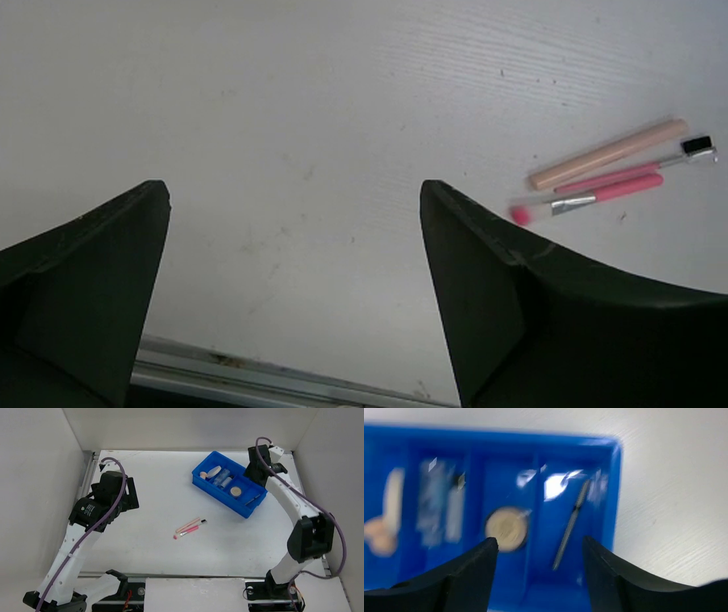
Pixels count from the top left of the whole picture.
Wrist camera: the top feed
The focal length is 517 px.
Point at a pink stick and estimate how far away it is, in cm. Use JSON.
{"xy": [607, 192], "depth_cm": 41.1}
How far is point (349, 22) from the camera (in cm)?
41.8
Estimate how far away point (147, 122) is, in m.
0.420
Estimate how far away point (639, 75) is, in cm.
41.6
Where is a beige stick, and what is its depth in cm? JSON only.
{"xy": [607, 155], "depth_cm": 41.2}
